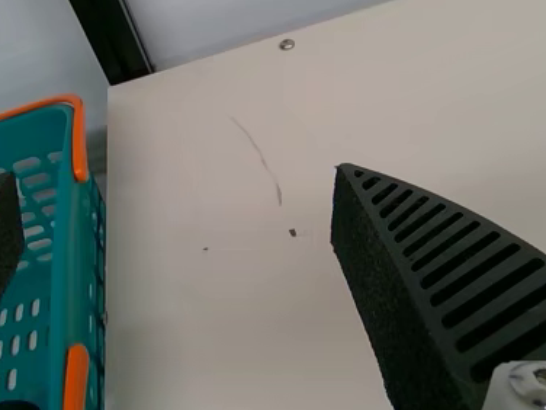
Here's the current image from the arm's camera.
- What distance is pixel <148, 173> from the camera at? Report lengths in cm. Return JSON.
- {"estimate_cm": 44.6}
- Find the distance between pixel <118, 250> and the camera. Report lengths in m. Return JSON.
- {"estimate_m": 0.400}
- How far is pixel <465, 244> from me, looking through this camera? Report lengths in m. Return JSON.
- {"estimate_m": 0.101}
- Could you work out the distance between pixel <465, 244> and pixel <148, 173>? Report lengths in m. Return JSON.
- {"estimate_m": 0.370}
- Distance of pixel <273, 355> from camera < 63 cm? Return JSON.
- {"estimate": true}
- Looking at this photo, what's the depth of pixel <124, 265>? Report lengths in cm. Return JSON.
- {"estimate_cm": 39.0}
